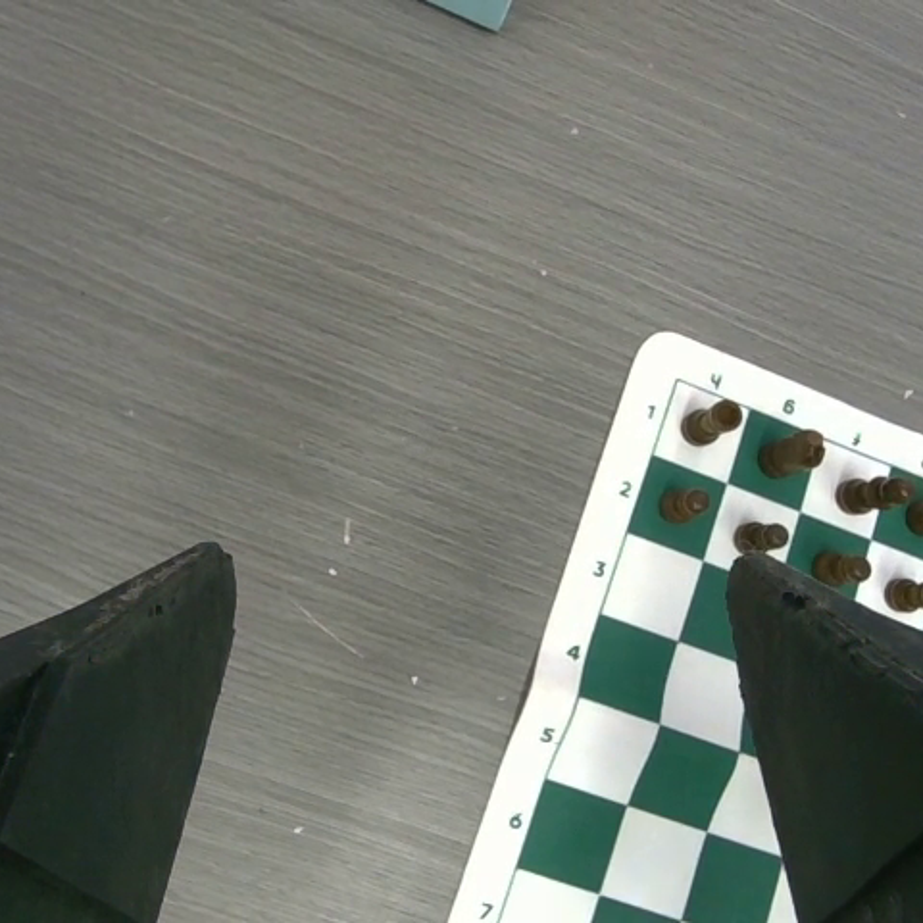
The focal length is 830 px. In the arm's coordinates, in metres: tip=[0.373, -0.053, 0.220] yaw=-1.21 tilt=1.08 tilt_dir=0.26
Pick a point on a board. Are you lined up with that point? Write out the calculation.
Board: at (625, 837)
Where the gripper would land if lowered vertically: (394, 604)
Gap right in the picture ≈ 0.098 m
Gap up in the picture ≈ -0.096 m
Picture right, in the arm's axes = (cos(yaw), sin(yaw)) = (cos(-1.21), sin(-1.21)) = (0.353, -0.936)
Picture up, in the arm's axes = (-sin(yaw), cos(yaw)) = (0.936, 0.353)
Move = gap right × picture right + gap up × picture up = 0.098 × (0.353, -0.936) + (-0.096) × (0.936, 0.353) = (-0.055, -0.126) m
Goal = tip + move = (0.373, -0.053) + (-0.055, -0.126) = (0.318, -0.179) m
Length of the move = √((-0.055)² + (-0.126)²) = 0.137 m
Lined up (within 0.02 m)? 0.137 ≥ 0.02, so no
